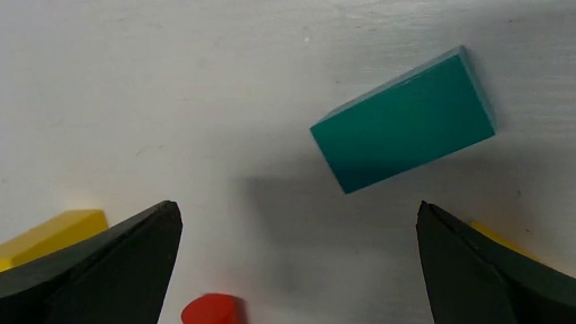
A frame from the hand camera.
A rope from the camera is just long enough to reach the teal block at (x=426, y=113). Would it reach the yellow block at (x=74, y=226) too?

No

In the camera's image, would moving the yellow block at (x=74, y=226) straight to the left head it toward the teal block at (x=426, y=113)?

No

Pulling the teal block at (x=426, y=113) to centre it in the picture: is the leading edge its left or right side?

Left

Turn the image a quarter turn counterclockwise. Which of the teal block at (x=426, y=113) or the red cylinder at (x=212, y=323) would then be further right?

The red cylinder

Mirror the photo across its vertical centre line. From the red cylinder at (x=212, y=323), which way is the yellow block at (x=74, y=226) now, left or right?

Right

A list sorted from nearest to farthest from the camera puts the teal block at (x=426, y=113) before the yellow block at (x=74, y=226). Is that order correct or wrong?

Correct

